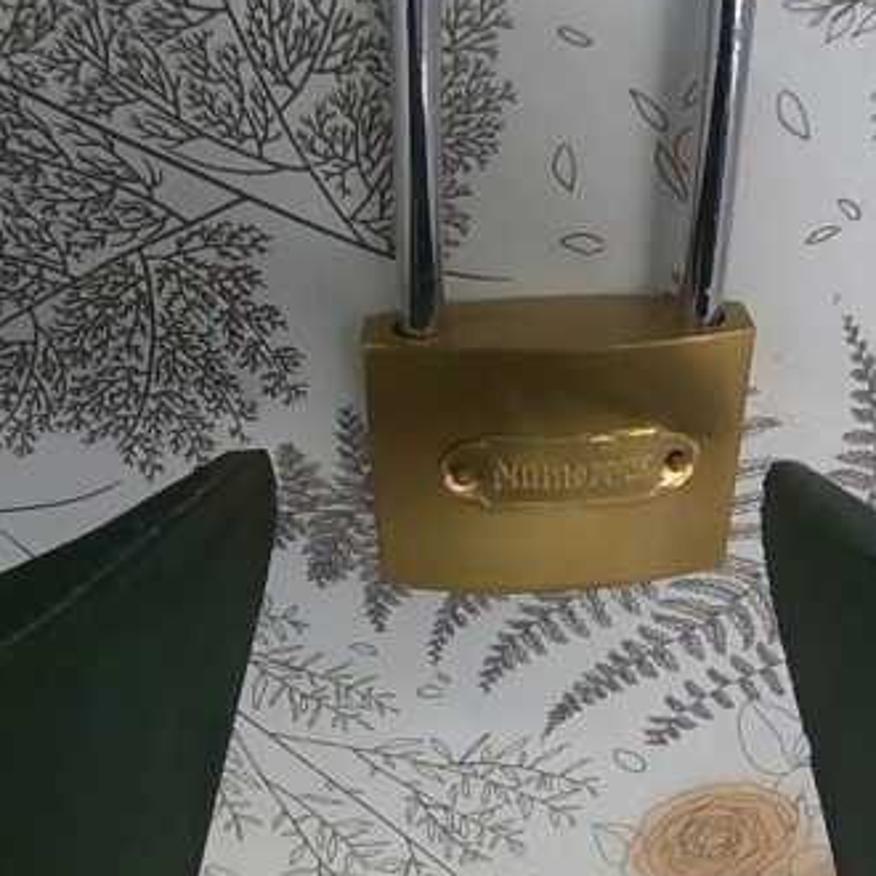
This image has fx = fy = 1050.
How far away is the brass padlock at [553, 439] from the hand's fingertips?
1 cm
